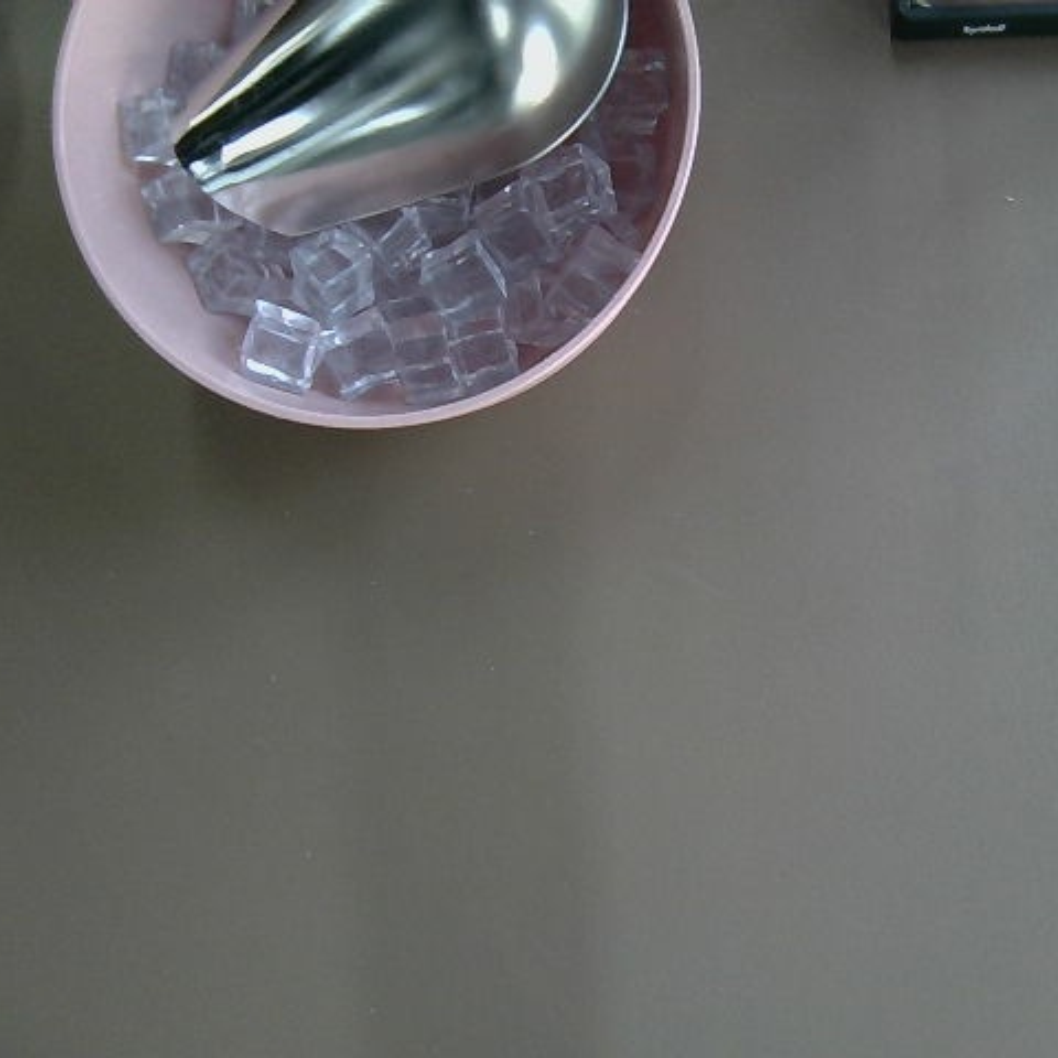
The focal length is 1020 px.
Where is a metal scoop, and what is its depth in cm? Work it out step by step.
Pixel: (358, 109)
Endpoints: (184, 116), (585, 116)
Span in the image = 585 - 184 = 401 px
Actual span ≈ 13.6 cm
Distance = focal length · actual span / span in the image = 1020 · 13.6 / 401 = 34.6 cm
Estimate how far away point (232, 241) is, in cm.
35.8
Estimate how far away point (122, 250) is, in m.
0.337
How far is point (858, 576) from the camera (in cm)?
40.1
